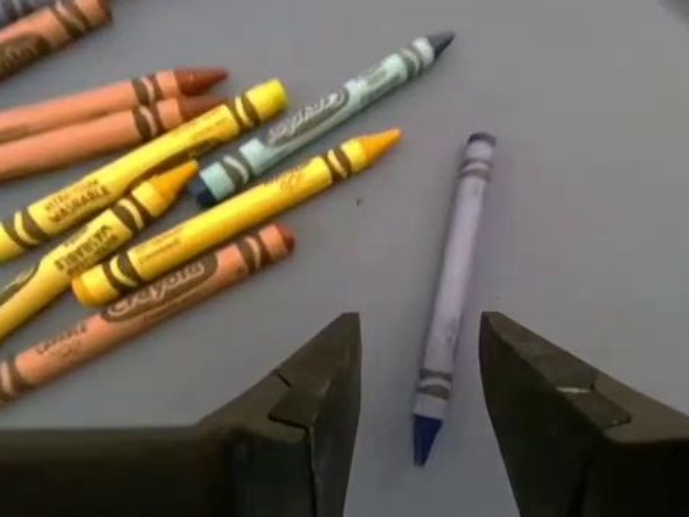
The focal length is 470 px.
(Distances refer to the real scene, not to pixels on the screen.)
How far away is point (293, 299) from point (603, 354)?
8.7 centimetres

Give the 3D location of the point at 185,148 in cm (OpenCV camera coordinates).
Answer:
(-4.2, -2.9, 12.7)

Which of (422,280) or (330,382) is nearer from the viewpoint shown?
(330,382)

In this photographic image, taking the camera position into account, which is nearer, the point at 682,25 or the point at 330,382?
the point at 330,382

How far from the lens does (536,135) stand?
0.14 meters

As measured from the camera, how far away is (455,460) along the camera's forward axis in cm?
11.6

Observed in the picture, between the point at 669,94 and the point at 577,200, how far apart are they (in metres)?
0.06

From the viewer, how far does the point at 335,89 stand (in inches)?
5.45

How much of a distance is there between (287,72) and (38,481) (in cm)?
12.5

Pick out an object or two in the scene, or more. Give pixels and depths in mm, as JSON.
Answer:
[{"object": "blue crayon", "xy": [447, 292], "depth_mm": 121}]

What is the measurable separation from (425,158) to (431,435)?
0.250 feet

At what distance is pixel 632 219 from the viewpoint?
0.14 m

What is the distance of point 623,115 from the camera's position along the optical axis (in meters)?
0.14

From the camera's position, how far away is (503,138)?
0.14 meters

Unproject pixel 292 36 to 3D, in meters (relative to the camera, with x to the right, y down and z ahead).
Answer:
(-0.016, -0.067, 0.142)

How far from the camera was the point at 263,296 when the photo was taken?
0.404ft

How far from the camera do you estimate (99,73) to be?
0.441ft

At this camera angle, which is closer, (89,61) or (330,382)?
(330,382)
